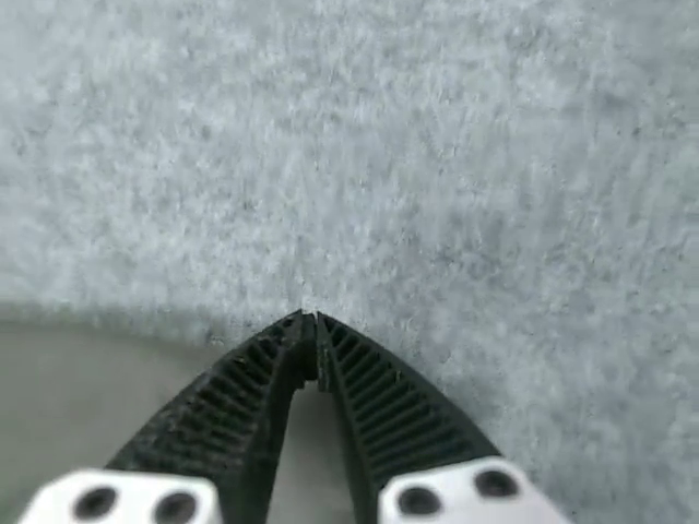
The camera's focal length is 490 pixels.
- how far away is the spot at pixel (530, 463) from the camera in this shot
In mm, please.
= 165
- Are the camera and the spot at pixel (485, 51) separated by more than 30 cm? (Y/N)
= N
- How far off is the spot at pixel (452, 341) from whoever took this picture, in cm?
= 16.2
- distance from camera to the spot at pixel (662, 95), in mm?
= 156
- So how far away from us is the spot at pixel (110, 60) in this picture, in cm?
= 15.5
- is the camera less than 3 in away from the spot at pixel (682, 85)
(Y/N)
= N
